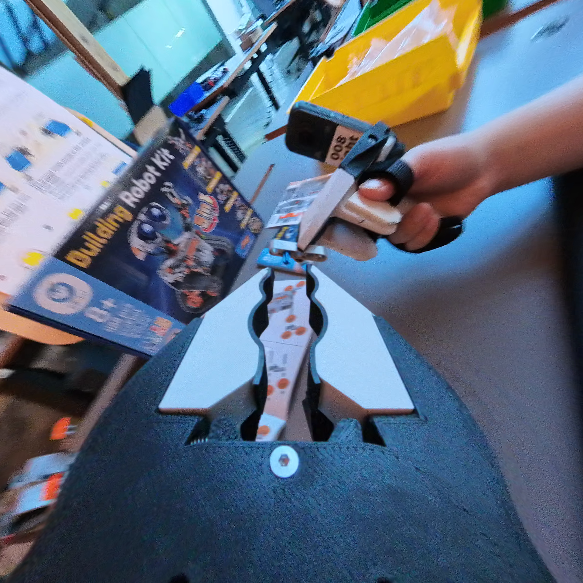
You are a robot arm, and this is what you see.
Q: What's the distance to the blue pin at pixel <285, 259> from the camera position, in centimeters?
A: 15.6
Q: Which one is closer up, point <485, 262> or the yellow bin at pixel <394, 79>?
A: point <485, 262>
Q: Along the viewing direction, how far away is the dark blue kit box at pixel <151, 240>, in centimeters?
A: 33.8
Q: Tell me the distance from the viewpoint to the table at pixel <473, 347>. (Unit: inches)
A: 8.3
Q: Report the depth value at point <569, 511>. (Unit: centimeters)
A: 14.3
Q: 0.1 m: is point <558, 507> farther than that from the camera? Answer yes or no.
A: yes
